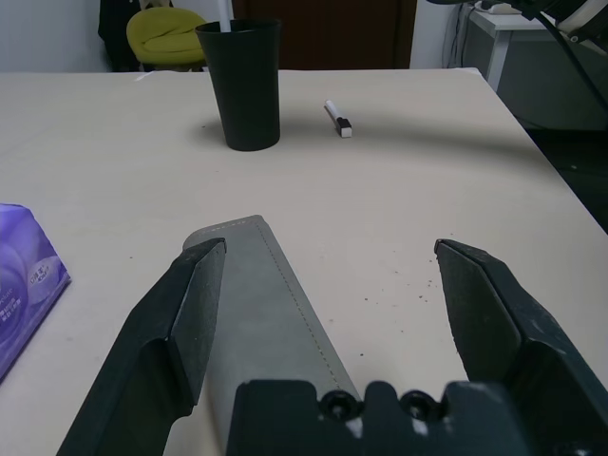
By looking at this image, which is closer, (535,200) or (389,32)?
(535,200)

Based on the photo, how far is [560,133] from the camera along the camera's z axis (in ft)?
6.85

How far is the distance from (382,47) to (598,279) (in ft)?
5.85

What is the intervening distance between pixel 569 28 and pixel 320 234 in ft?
0.77

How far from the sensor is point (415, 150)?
1.236 feet

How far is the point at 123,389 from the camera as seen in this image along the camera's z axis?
66mm

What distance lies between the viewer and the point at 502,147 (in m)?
0.37

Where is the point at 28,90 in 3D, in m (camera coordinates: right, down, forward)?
(-0.498, -0.242, 0.658)

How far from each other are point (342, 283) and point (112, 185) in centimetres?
25.1

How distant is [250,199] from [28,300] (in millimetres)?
170

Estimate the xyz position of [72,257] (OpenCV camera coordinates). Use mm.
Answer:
(-170, 23, 267)

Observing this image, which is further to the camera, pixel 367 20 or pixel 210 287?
pixel 367 20

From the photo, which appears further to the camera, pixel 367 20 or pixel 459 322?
pixel 367 20

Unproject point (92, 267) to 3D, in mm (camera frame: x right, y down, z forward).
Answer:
(-149, 29, 257)

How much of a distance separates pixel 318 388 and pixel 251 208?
0.603ft

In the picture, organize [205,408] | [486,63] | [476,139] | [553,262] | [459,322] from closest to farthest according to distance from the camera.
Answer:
[459,322]
[205,408]
[553,262]
[476,139]
[486,63]

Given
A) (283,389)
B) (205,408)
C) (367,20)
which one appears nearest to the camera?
(283,389)

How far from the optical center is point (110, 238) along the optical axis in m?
0.28

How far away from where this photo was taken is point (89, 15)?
188.4cm

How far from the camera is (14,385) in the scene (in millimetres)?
186

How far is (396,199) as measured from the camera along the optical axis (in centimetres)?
30.7

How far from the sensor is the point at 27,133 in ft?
1.57

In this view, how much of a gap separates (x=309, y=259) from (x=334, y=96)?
13.79 inches
